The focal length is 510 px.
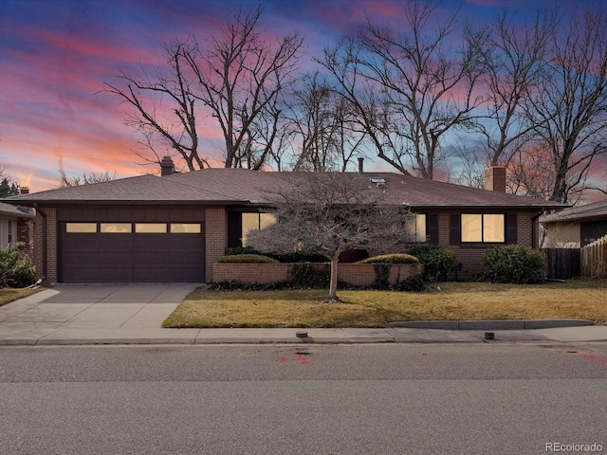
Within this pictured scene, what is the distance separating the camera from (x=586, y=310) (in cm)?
1304

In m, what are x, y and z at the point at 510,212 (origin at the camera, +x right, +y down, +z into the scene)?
(8.63, -0.61, 21.11)

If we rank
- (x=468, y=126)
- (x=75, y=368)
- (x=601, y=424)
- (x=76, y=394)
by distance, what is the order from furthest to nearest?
(x=468, y=126) > (x=75, y=368) > (x=76, y=394) > (x=601, y=424)

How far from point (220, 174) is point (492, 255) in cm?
1267

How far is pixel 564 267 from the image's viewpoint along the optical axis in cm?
2206

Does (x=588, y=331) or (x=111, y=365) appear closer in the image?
(x=111, y=365)

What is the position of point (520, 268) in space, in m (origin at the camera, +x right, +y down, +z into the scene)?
(7.97, 1.52, 18.66)

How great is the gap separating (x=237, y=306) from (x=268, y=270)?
13.3ft

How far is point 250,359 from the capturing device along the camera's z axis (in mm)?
8523

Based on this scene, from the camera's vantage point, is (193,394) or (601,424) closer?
(601,424)

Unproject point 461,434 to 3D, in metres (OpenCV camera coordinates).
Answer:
(1.57, 2.06, 5.04)

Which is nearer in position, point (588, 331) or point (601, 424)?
point (601, 424)

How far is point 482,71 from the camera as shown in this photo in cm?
3584

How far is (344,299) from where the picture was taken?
48.5 feet

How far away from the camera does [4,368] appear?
7.81 m

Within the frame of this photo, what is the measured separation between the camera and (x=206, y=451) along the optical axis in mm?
4605

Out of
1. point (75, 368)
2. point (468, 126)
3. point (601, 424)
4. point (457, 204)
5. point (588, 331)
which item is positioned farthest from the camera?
point (468, 126)

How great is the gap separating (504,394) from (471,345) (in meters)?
3.53

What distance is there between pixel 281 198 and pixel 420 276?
550 centimetres

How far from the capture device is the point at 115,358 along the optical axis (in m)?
8.55

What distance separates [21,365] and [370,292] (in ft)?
34.6

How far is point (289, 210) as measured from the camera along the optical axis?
15.1 metres

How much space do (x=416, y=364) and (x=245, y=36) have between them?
3412 centimetres
